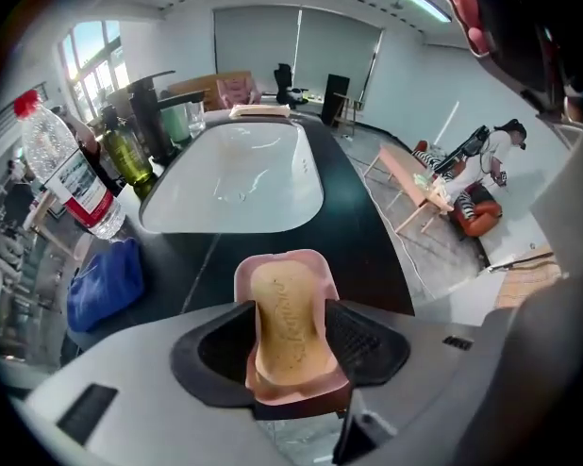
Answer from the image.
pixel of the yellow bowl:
Not visible.
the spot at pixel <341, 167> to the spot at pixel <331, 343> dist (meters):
0.304
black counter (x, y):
<370, 247>
